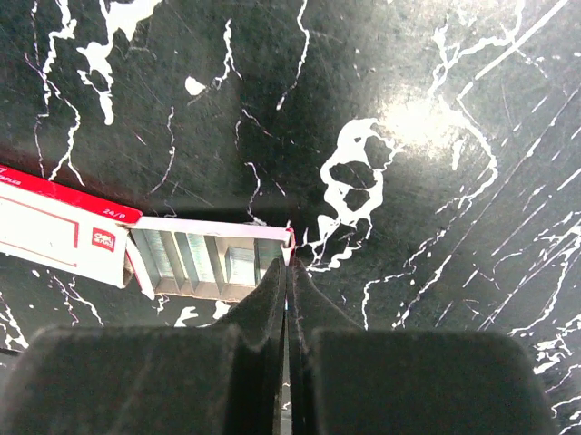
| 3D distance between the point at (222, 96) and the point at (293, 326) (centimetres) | 7.7 |
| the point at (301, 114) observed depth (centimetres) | 11.8 |
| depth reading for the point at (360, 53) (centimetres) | 10.5 |
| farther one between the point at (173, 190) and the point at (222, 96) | point at (173, 190) |
